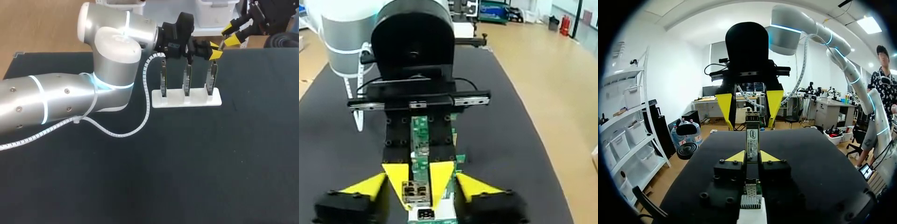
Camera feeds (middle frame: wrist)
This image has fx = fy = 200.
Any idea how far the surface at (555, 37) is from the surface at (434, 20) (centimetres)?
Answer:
401.8 cm.
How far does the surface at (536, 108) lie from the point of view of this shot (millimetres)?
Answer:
1687 mm.
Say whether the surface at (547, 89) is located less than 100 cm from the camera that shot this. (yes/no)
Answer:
No.
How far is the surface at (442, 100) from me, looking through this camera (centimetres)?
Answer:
17.2 cm.
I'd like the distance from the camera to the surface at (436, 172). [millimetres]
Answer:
141 mm.
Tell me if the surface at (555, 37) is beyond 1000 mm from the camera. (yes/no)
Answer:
Yes.
